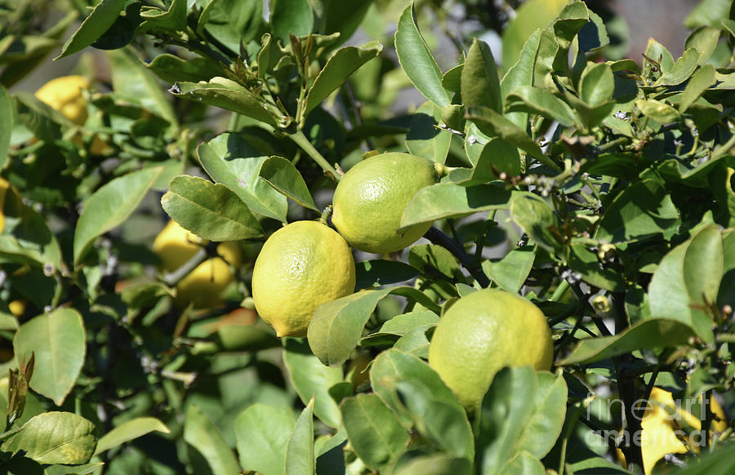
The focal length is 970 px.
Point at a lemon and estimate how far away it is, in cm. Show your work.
Pixel: (487, 341)
Edge pixels: (435, 369), (541, 313)
Apparent size = √((541 − 435)² + (369 − 313)²) = 120 px
True size ≈ 6.4 cm
Depth = focal length × true size / apparent size = 970 × 6.4 / 120 = 51.7 cm
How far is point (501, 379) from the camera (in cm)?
50.3
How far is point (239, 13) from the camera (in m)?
0.709
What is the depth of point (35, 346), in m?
0.739
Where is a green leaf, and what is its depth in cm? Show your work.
Pixel: (630, 341)
Edge pixels: (559, 362), (689, 326)
Apparent size = √((689 − 559)² + (362 − 326)²) = 135 px
True size ≈ 7.0 cm
Depth = focal length × true size / apparent size = 970 × 7.0 / 135 = 50.3 cm
